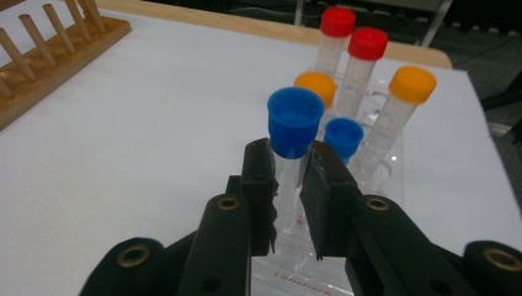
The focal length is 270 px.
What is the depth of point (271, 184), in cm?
7.9
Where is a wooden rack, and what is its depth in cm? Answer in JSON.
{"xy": [42, 68], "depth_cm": 31.2}
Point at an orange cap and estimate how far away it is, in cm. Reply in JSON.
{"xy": [414, 83], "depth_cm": 13.6}
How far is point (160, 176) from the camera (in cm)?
23.7
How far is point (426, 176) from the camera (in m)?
0.245
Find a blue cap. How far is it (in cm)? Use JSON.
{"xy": [296, 107], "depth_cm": 7.0}
